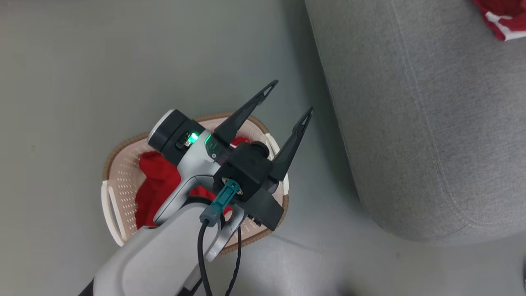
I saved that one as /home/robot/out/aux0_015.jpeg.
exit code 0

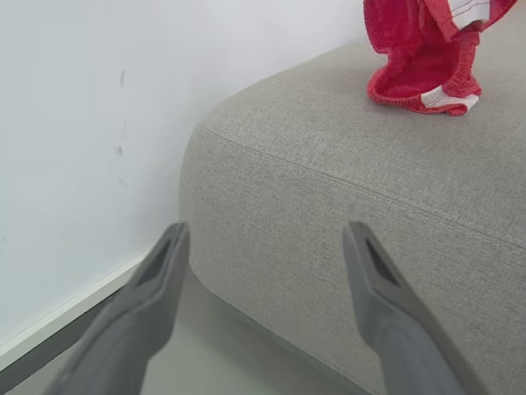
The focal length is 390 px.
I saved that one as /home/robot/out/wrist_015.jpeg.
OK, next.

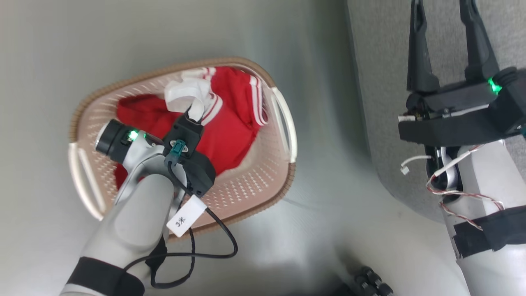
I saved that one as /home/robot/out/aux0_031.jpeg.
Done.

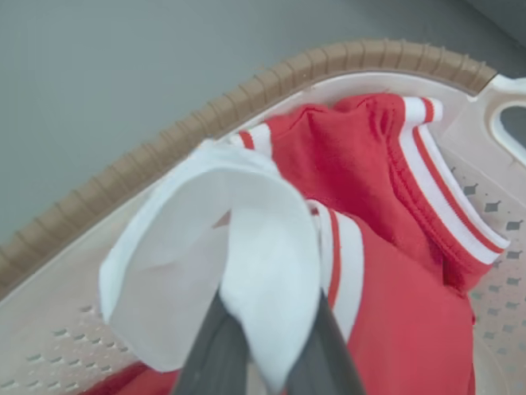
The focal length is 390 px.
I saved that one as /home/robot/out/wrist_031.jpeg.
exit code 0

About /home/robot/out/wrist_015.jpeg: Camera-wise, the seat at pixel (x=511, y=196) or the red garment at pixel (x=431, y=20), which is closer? Closer: the seat
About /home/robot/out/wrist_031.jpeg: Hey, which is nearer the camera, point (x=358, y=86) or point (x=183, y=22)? Point (x=358, y=86) is closer.
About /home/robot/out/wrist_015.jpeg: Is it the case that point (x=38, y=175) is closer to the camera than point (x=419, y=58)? No
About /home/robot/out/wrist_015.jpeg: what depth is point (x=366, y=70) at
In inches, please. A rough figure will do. Its depth is about 19 inches.
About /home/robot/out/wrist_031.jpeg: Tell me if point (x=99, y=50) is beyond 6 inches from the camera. Yes
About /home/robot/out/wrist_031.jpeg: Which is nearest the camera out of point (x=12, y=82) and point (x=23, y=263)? Looks like point (x=23, y=263).
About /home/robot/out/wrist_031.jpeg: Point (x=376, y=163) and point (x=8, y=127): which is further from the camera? Point (x=8, y=127) lies farther out.
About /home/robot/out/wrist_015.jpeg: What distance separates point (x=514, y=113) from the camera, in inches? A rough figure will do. About 15 inches from the camera.
